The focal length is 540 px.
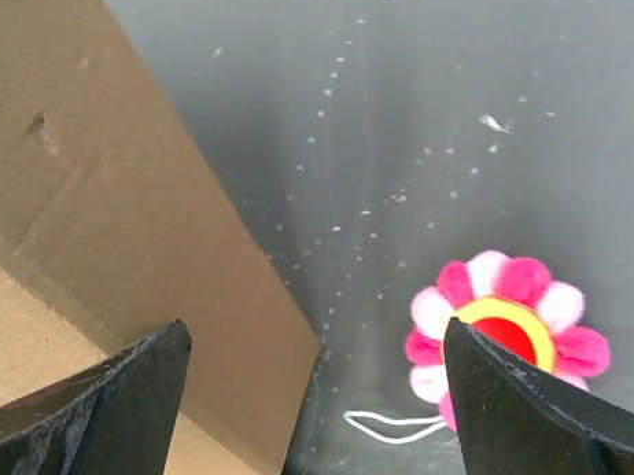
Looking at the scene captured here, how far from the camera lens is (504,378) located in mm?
101

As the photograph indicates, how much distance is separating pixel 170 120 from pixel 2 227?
2.41 inches

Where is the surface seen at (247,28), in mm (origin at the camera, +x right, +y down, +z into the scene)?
(-37, -113, 296)

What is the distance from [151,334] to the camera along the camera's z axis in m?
0.132

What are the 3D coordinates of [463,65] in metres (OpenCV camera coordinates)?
(0.063, -0.075, 0.234)

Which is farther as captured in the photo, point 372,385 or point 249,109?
point 249,109

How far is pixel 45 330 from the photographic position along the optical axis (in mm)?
122

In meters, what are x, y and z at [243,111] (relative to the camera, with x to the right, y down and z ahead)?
(-0.038, -0.066, 0.286)

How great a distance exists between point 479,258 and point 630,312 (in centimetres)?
5.6

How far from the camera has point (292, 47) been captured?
27.9cm

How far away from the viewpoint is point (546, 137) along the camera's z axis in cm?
21.2

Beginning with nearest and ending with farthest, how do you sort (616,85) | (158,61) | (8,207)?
1. (8,207)
2. (616,85)
3. (158,61)

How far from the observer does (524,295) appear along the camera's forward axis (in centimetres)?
18.6

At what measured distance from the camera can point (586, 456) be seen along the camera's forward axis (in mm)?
68

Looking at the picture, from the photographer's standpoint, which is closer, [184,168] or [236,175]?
[184,168]

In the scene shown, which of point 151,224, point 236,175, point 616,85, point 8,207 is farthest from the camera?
point 236,175

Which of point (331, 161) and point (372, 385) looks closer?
point (372, 385)

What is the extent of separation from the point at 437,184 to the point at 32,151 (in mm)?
161

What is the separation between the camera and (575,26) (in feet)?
0.705

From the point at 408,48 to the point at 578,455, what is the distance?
212mm

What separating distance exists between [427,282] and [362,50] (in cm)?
11.6

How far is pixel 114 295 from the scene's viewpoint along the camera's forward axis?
0.436 ft
